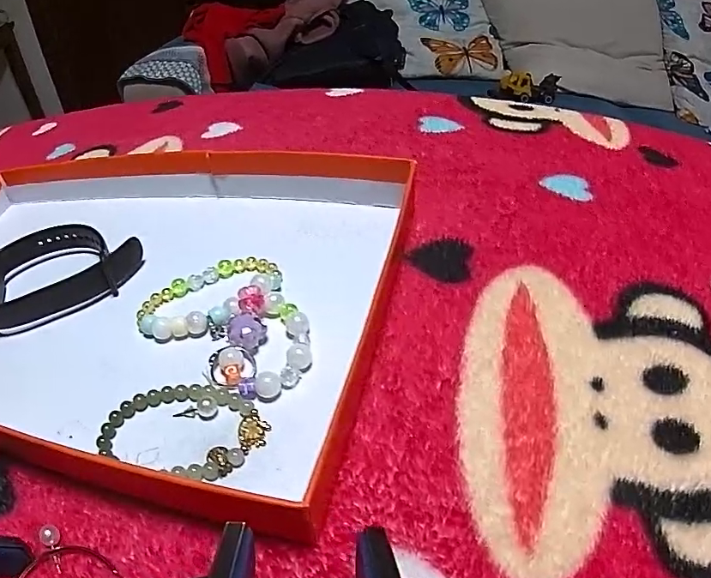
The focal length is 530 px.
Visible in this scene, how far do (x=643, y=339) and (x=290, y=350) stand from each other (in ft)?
0.492

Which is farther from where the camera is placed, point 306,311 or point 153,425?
point 306,311

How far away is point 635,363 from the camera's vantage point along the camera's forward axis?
19.5 centimetres

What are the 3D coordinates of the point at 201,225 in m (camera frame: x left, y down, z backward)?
(0.084, -0.037, -0.283)

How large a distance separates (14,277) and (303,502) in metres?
0.244

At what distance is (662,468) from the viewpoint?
15.8 centimetres

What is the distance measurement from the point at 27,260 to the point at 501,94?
137.3 cm

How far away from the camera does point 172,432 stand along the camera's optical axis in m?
0.182

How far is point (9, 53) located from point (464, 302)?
110.32 inches

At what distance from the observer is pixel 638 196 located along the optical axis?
29.2cm

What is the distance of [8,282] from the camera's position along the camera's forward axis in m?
0.264

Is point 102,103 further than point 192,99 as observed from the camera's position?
Yes

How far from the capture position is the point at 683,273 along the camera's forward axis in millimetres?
235

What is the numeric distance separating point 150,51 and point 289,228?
2.378m

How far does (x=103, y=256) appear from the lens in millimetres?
236

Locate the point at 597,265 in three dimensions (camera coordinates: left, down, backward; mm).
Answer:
(-118, -16, -241)

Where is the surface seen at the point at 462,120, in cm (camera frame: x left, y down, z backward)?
(-8.1, -12.9, -37.9)

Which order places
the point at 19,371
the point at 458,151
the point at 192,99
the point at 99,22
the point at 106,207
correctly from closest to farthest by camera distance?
1. the point at 19,371
2. the point at 106,207
3. the point at 458,151
4. the point at 192,99
5. the point at 99,22

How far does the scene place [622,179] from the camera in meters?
0.308

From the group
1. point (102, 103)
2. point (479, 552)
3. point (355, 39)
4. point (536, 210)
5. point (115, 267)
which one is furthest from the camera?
point (102, 103)

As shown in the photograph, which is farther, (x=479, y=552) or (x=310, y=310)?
(x=310, y=310)

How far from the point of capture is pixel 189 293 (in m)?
0.240

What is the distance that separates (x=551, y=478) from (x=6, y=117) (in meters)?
3.137
